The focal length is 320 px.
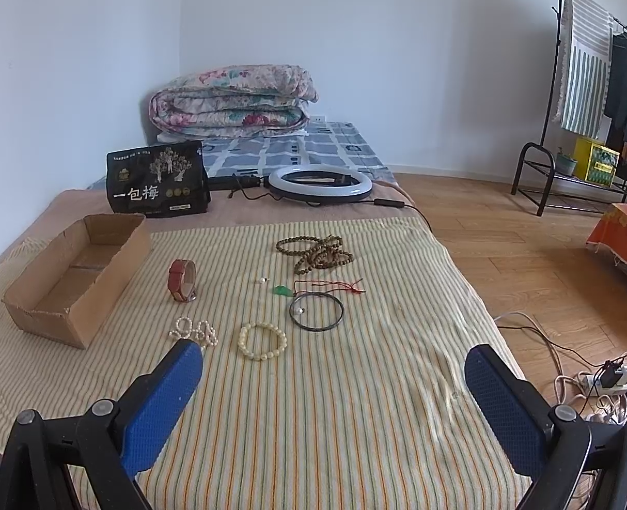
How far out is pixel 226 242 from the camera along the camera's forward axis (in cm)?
54.4

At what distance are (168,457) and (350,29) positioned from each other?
1.913 m

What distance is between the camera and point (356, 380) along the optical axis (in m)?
0.320

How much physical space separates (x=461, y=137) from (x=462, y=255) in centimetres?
106.5

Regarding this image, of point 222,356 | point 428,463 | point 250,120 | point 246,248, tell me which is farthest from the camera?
point 250,120

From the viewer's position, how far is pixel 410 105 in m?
1.692

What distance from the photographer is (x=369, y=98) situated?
1673 mm

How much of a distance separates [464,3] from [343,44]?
82.9cm

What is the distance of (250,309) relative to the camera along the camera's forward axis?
1.344 feet

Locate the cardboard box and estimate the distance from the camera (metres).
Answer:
[70, 289], 0.408 metres

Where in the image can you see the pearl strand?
(207, 334)

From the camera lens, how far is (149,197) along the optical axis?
61.8cm

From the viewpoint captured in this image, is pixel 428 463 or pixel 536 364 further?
pixel 536 364

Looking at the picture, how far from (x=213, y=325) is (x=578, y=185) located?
2.636m

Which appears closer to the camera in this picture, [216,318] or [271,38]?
[216,318]

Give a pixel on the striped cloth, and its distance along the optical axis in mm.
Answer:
(328, 433), 268 mm

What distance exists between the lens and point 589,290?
0.936 m

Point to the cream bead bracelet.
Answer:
[262,341]

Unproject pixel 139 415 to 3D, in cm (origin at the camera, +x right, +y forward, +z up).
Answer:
(-4.5, 6.5, -4.1)

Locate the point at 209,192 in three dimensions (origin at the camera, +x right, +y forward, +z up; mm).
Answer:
(-239, 696, 142)

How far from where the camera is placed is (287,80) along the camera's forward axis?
45.98 inches
